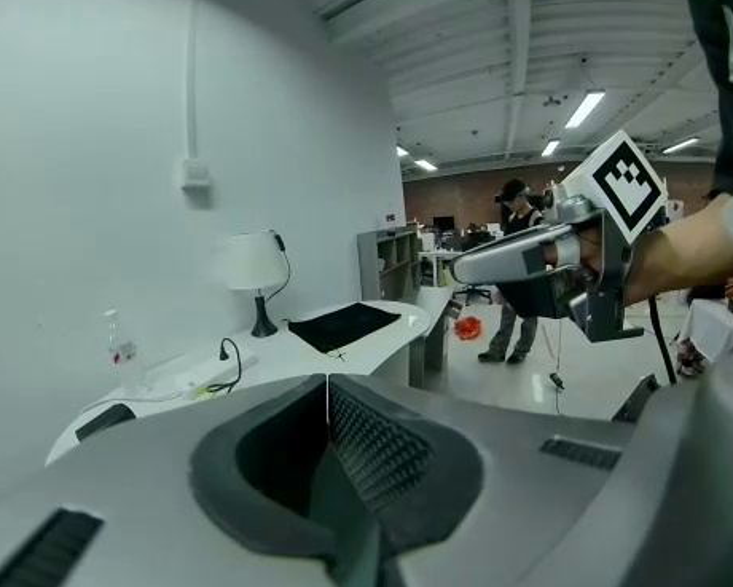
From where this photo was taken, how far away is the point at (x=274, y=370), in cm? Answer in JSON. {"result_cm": 59.6}
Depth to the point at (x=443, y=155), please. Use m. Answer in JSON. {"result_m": 4.316}
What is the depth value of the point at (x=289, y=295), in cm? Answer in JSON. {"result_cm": 103.5}
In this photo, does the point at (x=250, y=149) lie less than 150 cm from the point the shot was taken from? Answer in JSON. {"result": true}
